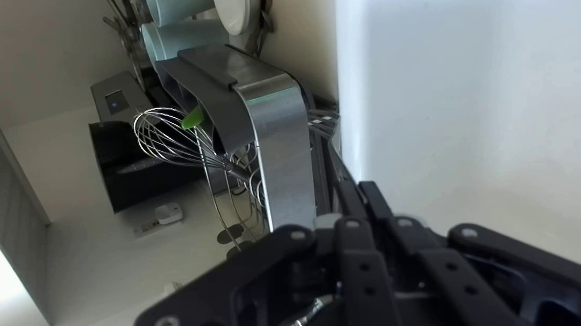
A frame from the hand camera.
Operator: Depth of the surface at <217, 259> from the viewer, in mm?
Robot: 790 mm.
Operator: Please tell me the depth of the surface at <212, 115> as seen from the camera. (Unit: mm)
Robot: 392 mm.
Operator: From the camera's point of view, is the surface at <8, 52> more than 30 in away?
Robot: Yes.
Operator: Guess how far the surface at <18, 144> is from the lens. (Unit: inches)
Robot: 58.1 in.
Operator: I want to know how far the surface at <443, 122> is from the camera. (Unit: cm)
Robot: 48.3 cm.
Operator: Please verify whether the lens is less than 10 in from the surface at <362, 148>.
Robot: No.
